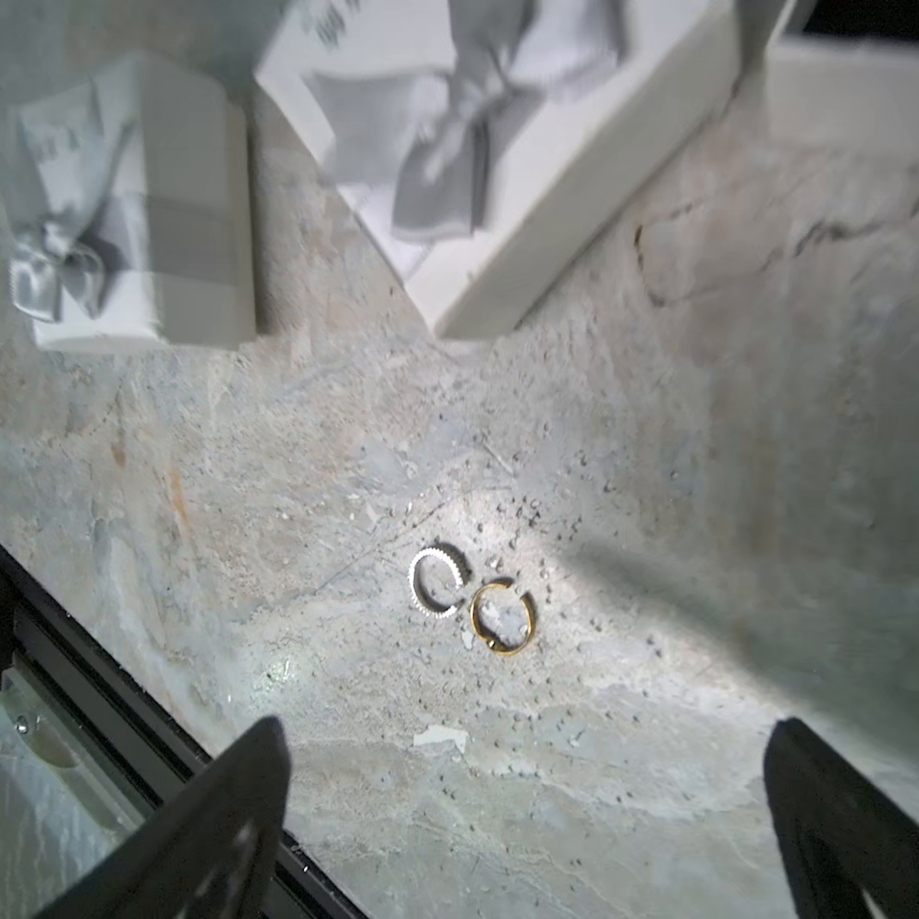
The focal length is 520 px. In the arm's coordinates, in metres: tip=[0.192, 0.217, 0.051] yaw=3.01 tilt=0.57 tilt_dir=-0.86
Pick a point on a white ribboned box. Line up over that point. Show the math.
White ribboned box: pixel (591, 145)
Spot straight below the gripper: (600, 641)
Offset right in the picture ≈ 0.008 m
Offset up in the picture ≈ 0.100 m
Picture right, in the arm's axes = (cos(yaw), sin(yaw)) = (cos(3.01), sin(3.01)) = (-0.991, 0.131)
Picture up, in the arm's axes = (-sin(yaw), cos(yaw)) = (-0.131, -0.991)
Move = offset right * picture right + offset up * picture up = 0.008 * (-0.991, 0.131) + 0.100 * (-0.131, -0.991) = (-0.021, -0.098) m
Target = tip + move = (0.192, 0.217) + (-0.021, -0.098) = (0.171, 0.119) m
Length of the move = sqrt((-0.021)^2 + (-0.098)^2) = 0.100 m
Lined up already (within 0.02 m)? 0.100 >= 0.02, so no
